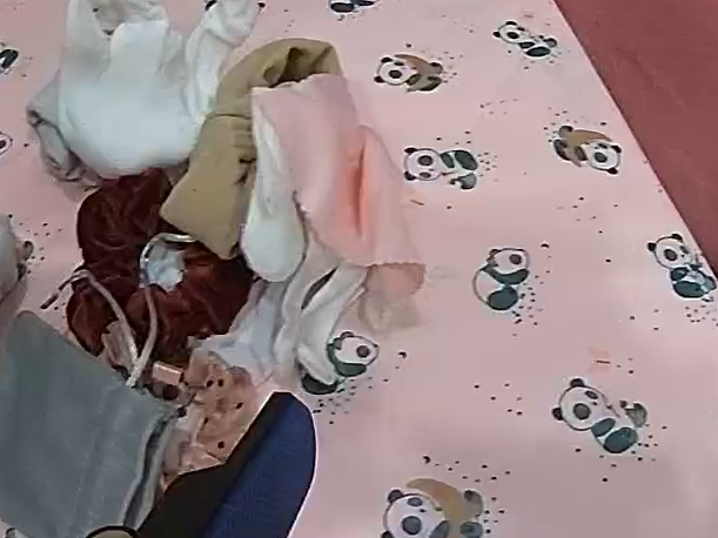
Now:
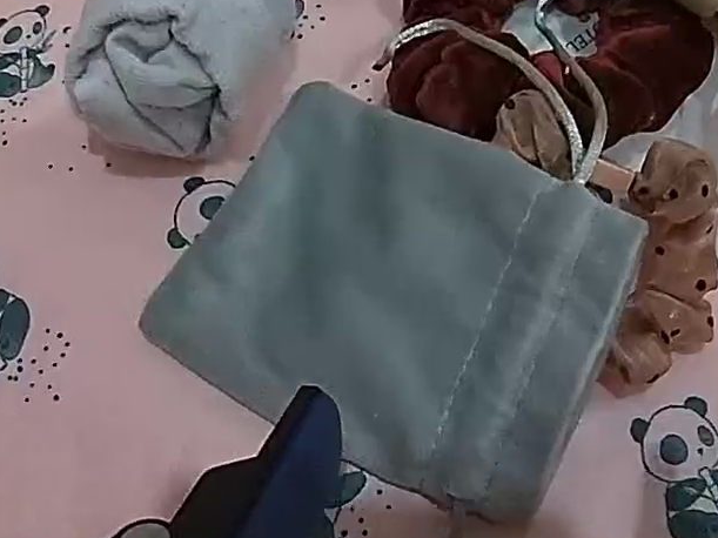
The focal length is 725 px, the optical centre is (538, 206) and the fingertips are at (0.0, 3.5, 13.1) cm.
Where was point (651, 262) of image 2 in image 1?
[200, 428]
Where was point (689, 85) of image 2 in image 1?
[237, 302]
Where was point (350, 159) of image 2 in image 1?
[34, 366]
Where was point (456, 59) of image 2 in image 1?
[87, 299]
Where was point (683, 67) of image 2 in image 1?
[224, 294]
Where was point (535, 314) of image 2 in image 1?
[103, 463]
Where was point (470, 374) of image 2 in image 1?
[80, 496]
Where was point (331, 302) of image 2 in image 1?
[24, 451]
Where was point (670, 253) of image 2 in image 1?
[210, 422]
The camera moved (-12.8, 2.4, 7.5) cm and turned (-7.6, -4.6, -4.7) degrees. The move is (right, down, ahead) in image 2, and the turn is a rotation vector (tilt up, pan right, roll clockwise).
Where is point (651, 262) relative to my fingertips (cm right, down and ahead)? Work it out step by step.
In image 1: (200, 428)
Lens distortion: too large to triangulate
Depth ≈ 15.7 cm
Right of the camera = (x - centre x) · depth / focal length = (651 - 538) · 15.7 / 725 = 2.4 cm
Down from the camera = (y - centre y) · depth / focal length = (262 - 206) · 15.7 / 725 = 1.2 cm
Offset = (right, down, depth) - fingertips = (2.4, 1.2, 15.7) - (0.0, 3.5, 13.1) = (2.4, -2.3, 2.6) cm
Would the fingertips close on that exact spot? no
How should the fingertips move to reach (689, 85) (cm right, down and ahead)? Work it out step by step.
In image 1: (237, 302)
Lens distortion: too large to triangulate
Depth ≈ 17.7 cm
Right of the camera = (x - centre x) · depth / focal length = (689 - 538) · 17.7 / 725 = 3.7 cm
Down from the camera = (y - centre y) · depth / focal length = (85 - 206) · 17.7 / 725 = -3.0 cm
Offset = (right, down, depth) - fingertips = (3.7, -3.0, 17.7) - (0.0, 3.5, 13.1) = (3.7, -6.5, 4.6) cm
Would the fingertips close on that exact spot? no
